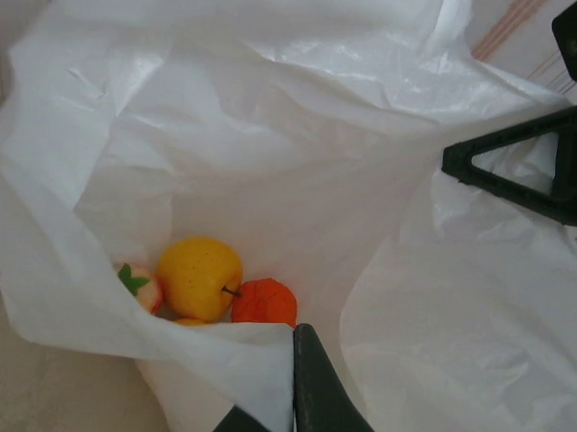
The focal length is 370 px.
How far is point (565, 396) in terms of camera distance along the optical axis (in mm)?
166

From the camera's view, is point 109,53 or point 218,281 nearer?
point 109,53

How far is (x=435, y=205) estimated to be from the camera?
179 mm

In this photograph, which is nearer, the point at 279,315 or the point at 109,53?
the point at 109,53

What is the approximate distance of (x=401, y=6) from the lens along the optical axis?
16.0 cm

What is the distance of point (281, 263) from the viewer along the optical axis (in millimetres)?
219

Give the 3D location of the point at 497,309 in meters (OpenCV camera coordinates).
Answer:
(0.101, 0.045, 0.179)

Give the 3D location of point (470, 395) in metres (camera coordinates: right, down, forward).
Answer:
(0.084, 0.083, 0.172)

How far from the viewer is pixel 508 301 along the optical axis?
17.9 centimetres

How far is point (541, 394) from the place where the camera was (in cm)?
16.7

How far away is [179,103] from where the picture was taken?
0.618 ft

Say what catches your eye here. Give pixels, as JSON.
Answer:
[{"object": "plastic bag", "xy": [274, 130]}]

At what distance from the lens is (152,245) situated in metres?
0.229

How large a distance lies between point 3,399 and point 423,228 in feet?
1.054

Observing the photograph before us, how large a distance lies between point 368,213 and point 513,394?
0.347 ft

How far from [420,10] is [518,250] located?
4.76 inches

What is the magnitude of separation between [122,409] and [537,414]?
0.295 metres
